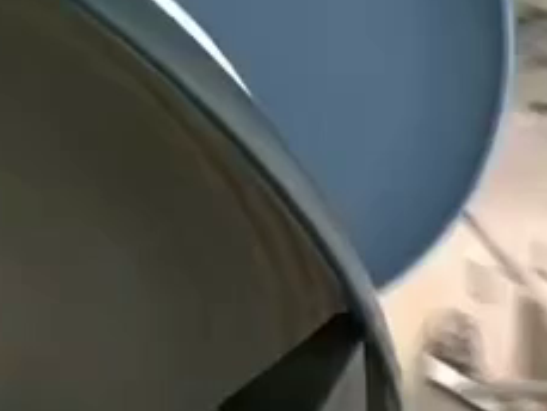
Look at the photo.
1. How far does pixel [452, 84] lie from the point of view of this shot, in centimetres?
Around 25.6 centimetres
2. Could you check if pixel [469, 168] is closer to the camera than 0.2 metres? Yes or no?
No
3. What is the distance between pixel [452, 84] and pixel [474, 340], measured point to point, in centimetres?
Around 309.9 centimetres
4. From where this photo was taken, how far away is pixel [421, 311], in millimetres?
Around 2809 millimetres
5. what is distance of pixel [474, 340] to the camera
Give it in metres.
Around 3.188 metres
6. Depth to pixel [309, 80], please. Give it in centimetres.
Around 26.6 centimetres
